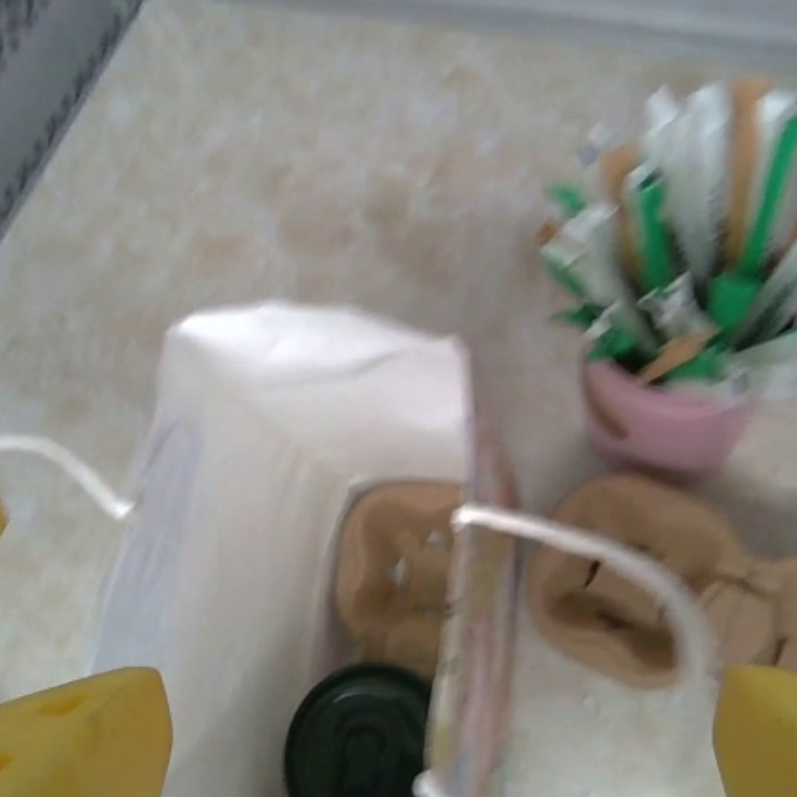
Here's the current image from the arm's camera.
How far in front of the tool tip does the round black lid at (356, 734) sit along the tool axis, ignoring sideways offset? 17.7 centimetres from the fingertips.
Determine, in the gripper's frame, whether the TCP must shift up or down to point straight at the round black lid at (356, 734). Move the gripper down.
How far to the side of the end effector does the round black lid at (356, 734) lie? About 3.8 centimetres left.
